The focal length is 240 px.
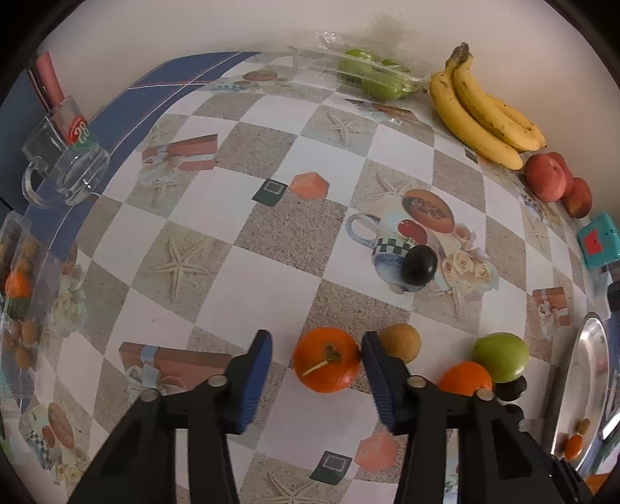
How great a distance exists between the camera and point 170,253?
155 millimetres

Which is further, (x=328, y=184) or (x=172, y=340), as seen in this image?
(x=328, y=184)

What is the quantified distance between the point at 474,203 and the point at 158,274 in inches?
11.37

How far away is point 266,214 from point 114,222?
151mm

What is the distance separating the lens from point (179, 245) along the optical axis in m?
0.157

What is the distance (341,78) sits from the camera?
0.261 meters

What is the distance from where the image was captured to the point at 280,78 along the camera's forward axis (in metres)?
0.247

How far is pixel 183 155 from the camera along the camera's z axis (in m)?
0.185

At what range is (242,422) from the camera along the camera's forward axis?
64 millimetres

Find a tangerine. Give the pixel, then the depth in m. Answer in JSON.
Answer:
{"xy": [326, 359], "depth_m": 0.111}

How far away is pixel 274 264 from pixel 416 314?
0.104 metres

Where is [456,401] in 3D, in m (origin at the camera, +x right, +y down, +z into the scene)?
(0.053, 0.047, 0.067)

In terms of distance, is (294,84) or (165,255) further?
(294,84)

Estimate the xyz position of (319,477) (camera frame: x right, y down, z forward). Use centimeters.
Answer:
(0.4, 13.2, 11.1)

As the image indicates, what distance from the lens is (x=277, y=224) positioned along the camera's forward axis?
0.553 ft

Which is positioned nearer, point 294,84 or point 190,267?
point 190,267

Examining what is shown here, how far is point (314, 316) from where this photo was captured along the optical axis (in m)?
0.149

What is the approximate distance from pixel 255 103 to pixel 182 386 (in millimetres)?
276
